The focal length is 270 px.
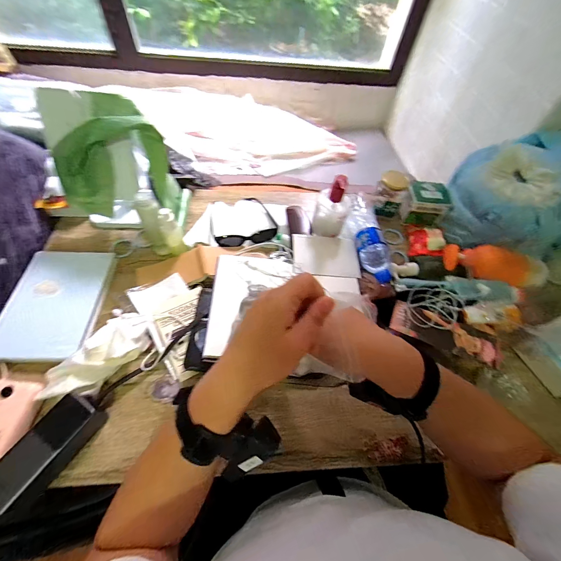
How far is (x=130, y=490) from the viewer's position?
26.6 centimetres

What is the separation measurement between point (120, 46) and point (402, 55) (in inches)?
41.98

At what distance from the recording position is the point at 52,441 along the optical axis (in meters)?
0.36

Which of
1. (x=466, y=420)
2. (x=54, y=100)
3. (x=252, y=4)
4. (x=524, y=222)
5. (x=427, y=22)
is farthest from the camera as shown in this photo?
(x=252, y=4)

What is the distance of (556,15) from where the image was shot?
58.2 cm

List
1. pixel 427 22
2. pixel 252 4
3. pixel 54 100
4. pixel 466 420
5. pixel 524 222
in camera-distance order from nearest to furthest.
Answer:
pixel 466 420 → pixel 54 100 → pixel 524 222 → pixel 427 22 → pixel 252 4

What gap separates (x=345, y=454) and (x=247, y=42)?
2861 millimetres

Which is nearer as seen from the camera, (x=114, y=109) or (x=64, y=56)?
(x=114, y=109)

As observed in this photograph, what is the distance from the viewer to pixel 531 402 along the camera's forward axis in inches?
18.07

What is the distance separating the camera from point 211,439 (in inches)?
9.84

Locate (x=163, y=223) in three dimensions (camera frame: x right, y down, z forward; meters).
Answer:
(-0.210, -0.103, 0.489)

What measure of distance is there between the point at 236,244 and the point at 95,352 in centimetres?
31.9

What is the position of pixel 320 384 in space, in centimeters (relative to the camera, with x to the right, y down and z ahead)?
(6.8, 17.6, 45.8)

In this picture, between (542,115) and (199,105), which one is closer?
(542,115)

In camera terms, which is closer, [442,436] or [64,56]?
[442,436]

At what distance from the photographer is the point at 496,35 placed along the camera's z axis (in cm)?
72.0

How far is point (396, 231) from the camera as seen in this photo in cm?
67.5

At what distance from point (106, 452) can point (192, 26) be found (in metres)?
2.69

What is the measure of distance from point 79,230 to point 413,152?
115.1 centimetres

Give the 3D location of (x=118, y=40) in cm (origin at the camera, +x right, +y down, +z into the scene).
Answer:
(-57.7, -85.5, 96.5)

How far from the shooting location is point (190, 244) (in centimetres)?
57.0

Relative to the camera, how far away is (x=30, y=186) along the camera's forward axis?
557 mm

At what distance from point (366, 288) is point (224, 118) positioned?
0.85 m
